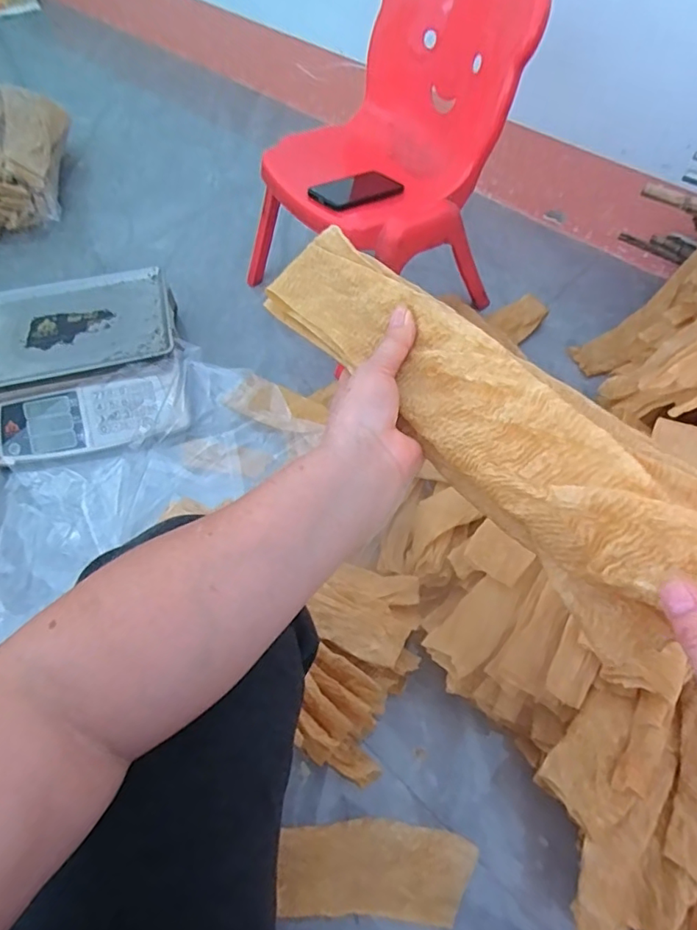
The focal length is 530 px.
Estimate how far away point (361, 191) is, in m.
0.882
